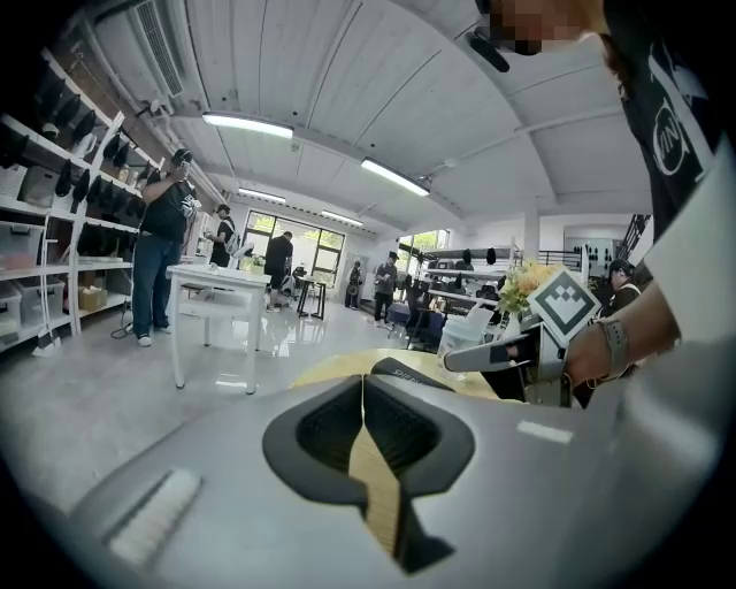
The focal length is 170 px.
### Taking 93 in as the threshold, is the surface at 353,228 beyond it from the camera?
Yes.

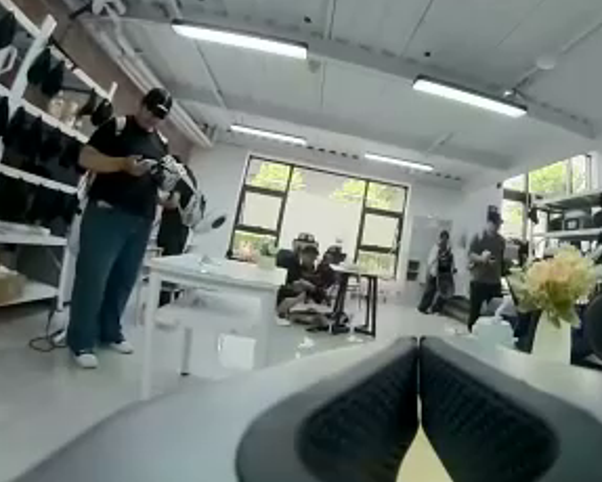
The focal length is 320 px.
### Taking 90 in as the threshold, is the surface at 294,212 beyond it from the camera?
Yes.

